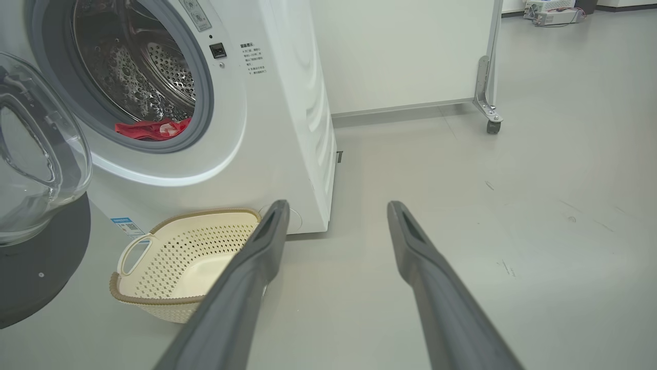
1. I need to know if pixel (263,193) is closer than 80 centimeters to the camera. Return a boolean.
true
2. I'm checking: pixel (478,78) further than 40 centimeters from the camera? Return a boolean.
true
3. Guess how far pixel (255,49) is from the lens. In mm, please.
378 millimeters
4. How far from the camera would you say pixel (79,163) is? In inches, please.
14.5 inches
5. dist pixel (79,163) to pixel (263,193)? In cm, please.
30.4 centimeters
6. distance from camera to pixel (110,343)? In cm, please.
52.6 centimeters
